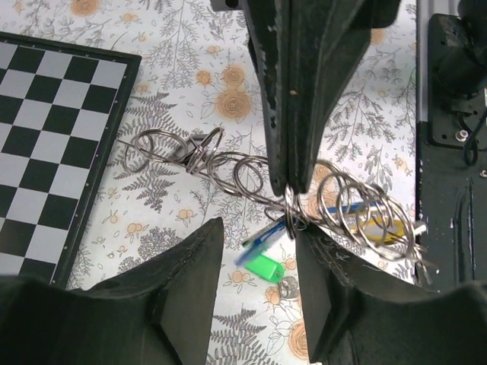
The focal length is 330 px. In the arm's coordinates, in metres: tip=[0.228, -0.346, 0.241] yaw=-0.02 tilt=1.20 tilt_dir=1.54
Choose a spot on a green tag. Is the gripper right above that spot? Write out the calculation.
Green tag: pixel (262, 266)
Where the gripper would land: (255, 267)
Gap right in the picture: about 0.008 m
Gap up in the picture: about 0.001 m
Picture right, in the arm's axes = (cos(yaw), sin(yaw)) = (cos(-0.02), sin(-0.02)) = (1.000, -0.020)
Picture up, in the arm's axes = (-sin(yaw), cos(yaw)) = (0.020, 1.000)
Move = gap right * picture right + gap up * picture up = 0.008 * (1.000, -0.020) + 0.001 * (0.020, 1.000) = (0.008, 0.001) m
Target = tip + move = (0.228, -0.346) + (0.008, 0.001) = (0.236, -0.345) m
Length of the move = sqrt(0.008^2 + 0.001^2) = 0.008 m
Lined up (within 0.02 m)? 0.008 < 0.02, so yes
